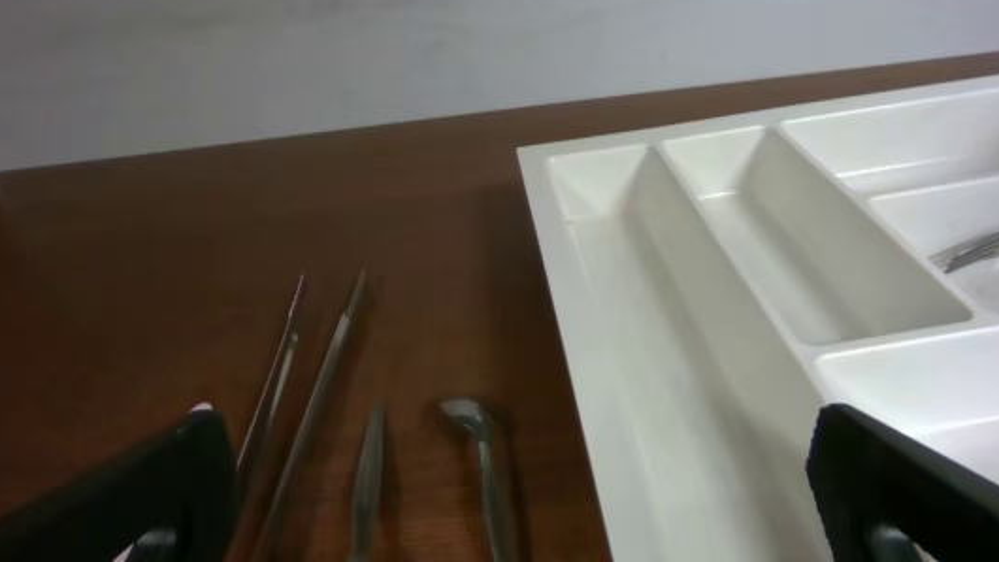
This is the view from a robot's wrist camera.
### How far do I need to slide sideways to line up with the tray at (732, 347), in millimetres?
103 millimetres to the right

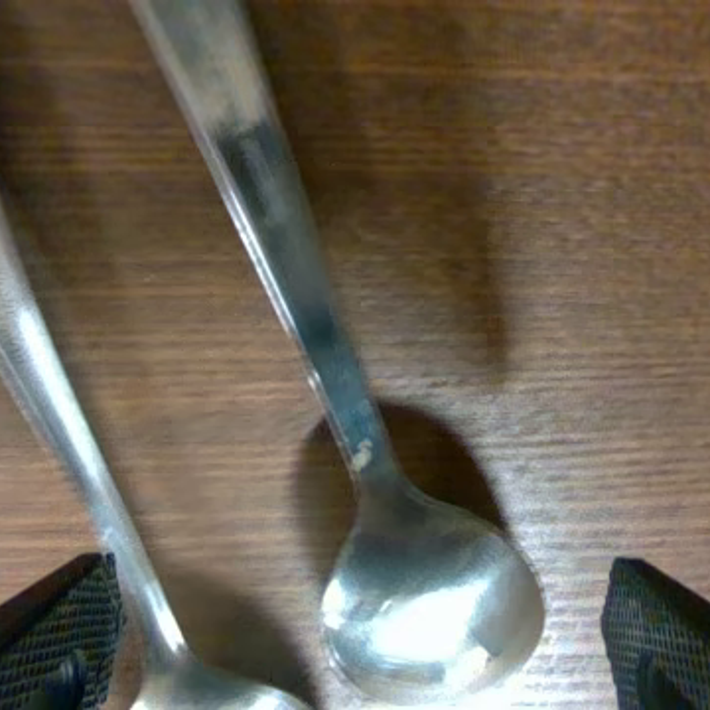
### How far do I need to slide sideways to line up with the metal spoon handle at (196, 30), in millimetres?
24 millimetres to the left

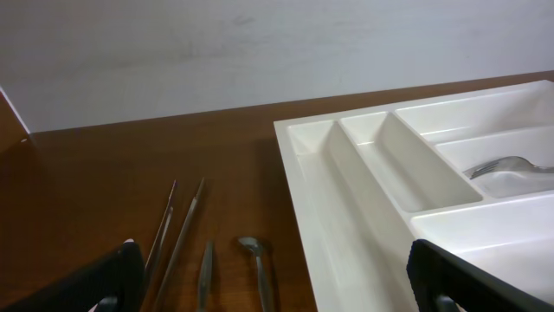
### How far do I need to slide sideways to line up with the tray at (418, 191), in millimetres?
171 millimetres to the right

